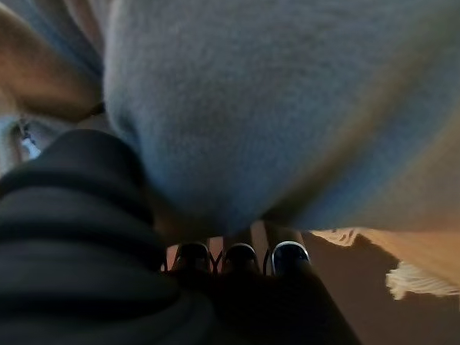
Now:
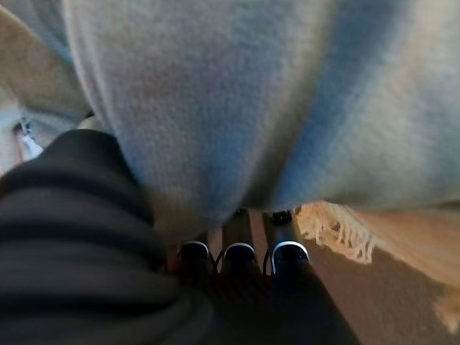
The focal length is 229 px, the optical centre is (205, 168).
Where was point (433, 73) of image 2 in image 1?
out of view
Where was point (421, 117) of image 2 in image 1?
out of view
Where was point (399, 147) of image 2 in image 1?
out of view
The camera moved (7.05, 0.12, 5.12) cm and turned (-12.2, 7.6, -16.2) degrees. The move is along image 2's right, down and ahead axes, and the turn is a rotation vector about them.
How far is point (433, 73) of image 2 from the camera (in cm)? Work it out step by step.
In image 1: out of view, so can't triangulate
Depth by eye ≈ 5.8 cm
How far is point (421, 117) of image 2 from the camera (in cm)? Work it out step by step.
In image 1: out of view, so can't triangulate
Depth by eye ≈ 6.3 cm
